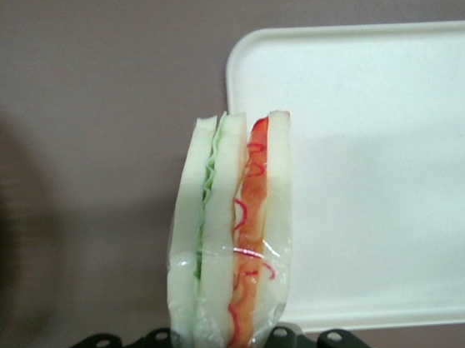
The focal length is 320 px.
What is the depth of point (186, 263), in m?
0.108
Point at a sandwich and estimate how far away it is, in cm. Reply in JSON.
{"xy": [233, 247], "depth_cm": 10.8}
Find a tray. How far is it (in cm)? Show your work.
Pixel: (400, 164)
Edges: (378, 25), (391, 326)
Apparent size = √((391 - 378)² + (326 - 25)²) = 301 px
Actual size ≈ 27.4 cm
Distance = focal length × actual size / apparent size = 320 × 27.4 / 301 = 29.1 cm
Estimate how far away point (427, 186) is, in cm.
28.9
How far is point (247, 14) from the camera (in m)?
0.256
